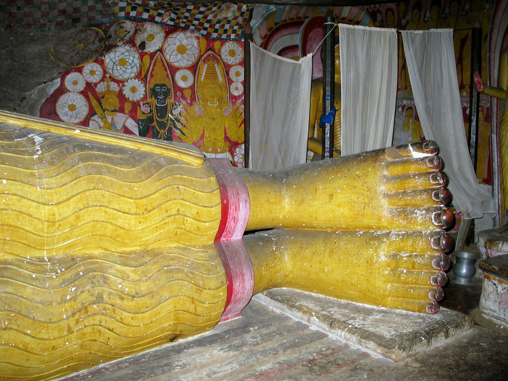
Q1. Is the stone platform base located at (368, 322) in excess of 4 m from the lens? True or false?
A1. False

